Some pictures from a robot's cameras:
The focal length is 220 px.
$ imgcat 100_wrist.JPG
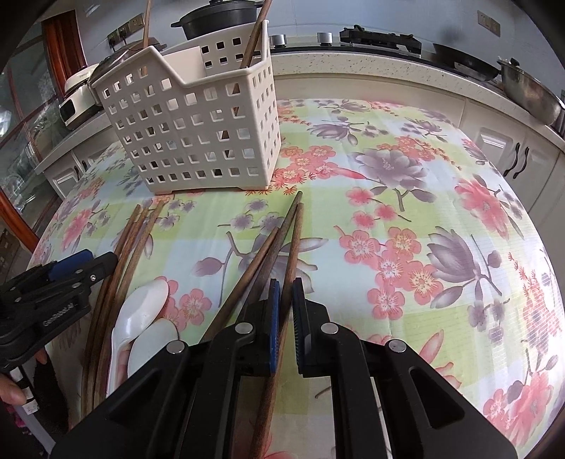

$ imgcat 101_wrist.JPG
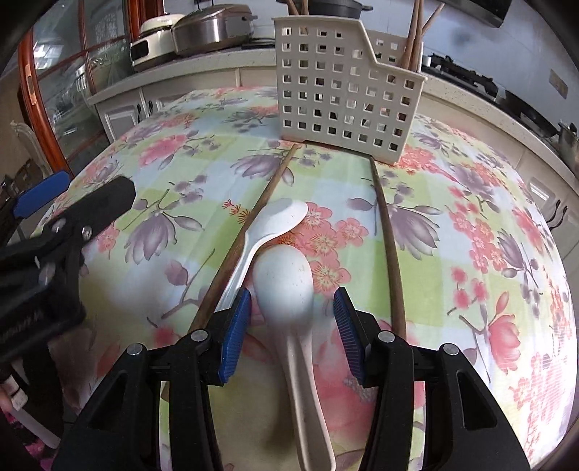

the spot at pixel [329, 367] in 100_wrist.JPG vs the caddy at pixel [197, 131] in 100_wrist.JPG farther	The caddy at pixel [197, 131] in 100_wrist.JPG
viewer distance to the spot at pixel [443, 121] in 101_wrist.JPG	350 millimeters
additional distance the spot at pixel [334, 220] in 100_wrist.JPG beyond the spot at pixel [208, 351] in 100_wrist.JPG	101 millimeters
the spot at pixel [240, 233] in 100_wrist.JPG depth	168 millimeters
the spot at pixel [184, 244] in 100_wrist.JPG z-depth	168 millimeters
